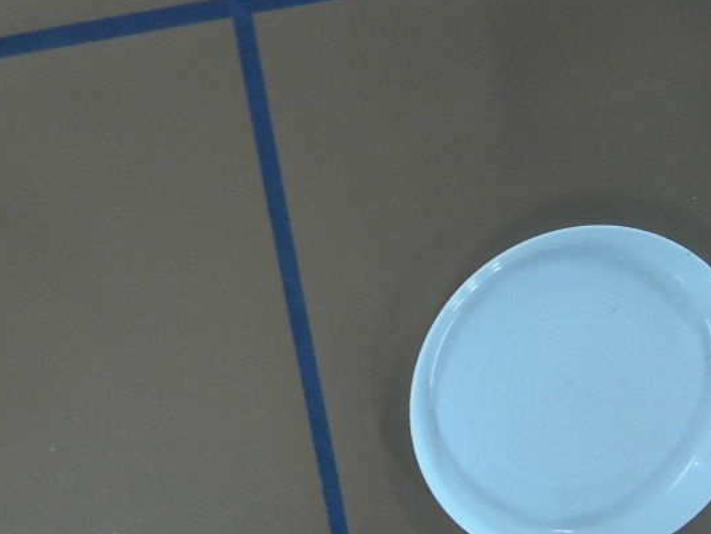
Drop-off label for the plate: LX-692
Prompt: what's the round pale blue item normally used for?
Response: It's a plate, normally used for serving or eating food.

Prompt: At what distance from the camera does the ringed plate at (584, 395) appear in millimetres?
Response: 334 mm

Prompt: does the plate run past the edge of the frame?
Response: Yes, it's partly cut off.

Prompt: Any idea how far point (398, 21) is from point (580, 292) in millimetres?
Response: 167 mm

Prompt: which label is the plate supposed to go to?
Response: The plate goes to LX-692.

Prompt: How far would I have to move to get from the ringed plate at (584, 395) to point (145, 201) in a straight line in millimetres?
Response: 252 mm

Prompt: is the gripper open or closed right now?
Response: Can't tell, no gripper fingers are visible in this view.

